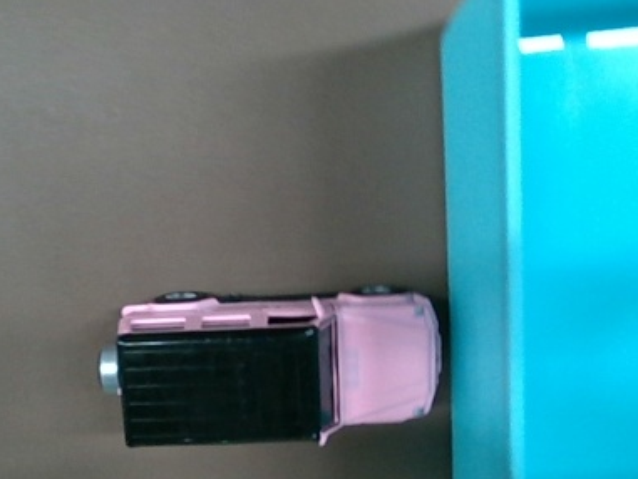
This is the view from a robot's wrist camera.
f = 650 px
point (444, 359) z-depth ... 9.4 inches
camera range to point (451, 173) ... 8.7 inches
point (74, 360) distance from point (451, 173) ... 5.8 inches
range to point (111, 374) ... 8.7 inches
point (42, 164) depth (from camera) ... 8.6 inches
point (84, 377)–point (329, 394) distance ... 3.5 inches
